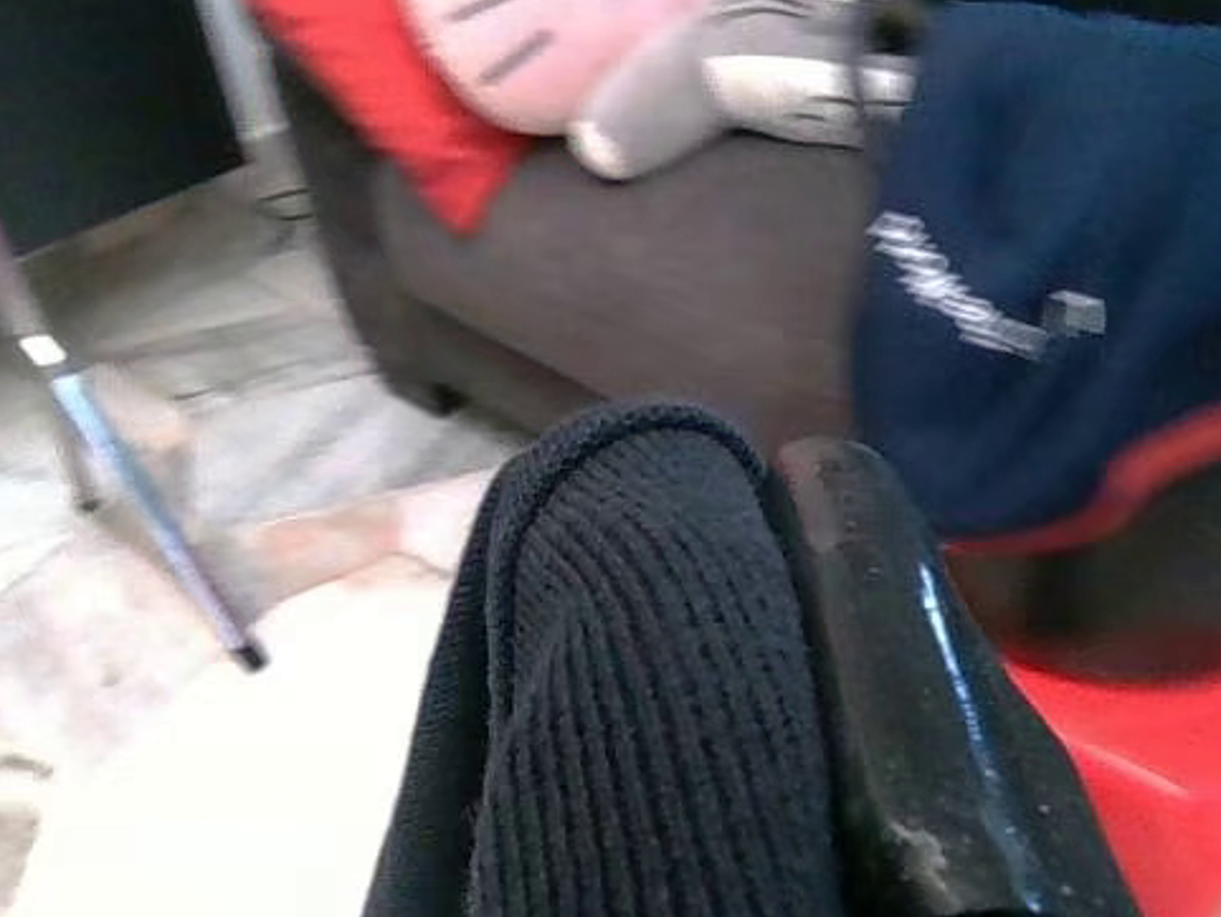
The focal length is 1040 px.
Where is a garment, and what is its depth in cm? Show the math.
Pixel: (1113, 191)
Opposite edges: (1054, 524), (1161, 26)
Span in pixels = √((1161 - 1054)² + (524 - 26)²) = 509 px
Actual span ≈ 15.5 cm
Depth = focal length × actual span / span in pixels = 1040 × 15.5 / 509 = 31.7 cm
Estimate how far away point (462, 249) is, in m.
1.04
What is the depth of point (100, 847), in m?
0.95
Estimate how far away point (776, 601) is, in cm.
6.6
